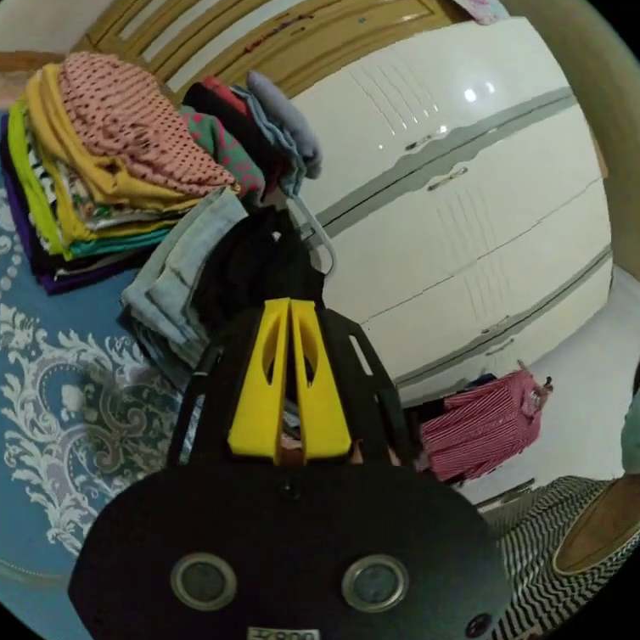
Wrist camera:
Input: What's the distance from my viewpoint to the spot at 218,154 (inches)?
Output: Approximately 20.8 inches.
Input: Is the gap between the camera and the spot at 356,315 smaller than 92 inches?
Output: Yep.
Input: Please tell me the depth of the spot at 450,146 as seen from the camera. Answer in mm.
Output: Approximately 803 millimeters.
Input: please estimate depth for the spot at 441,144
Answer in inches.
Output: Approximately 31.6 inches.
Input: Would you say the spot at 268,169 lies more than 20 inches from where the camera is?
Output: Yep.
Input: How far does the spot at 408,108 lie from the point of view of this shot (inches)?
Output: Approximately 28.8 inches.
